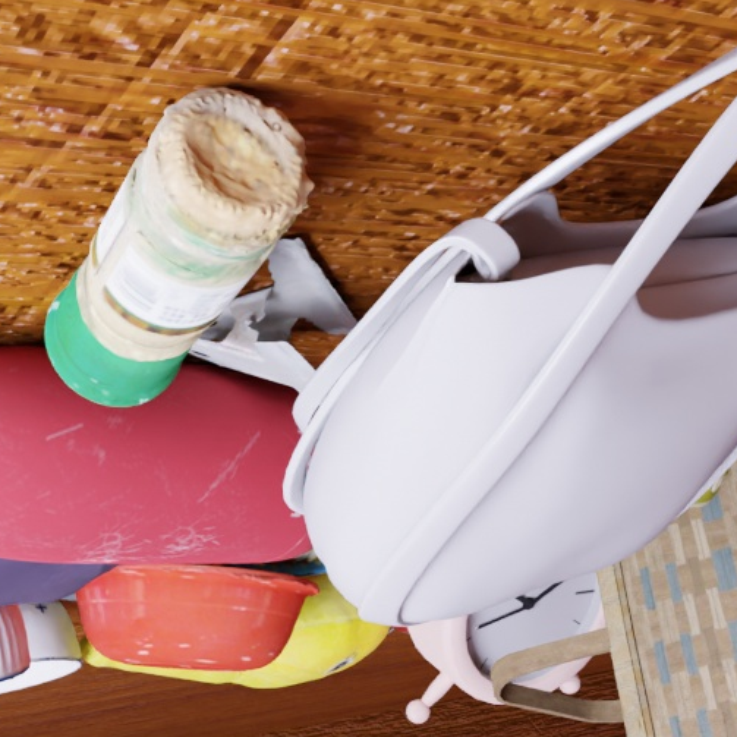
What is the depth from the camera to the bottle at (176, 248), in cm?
35.5
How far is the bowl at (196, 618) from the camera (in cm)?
67.3
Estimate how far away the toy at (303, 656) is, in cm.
81.7
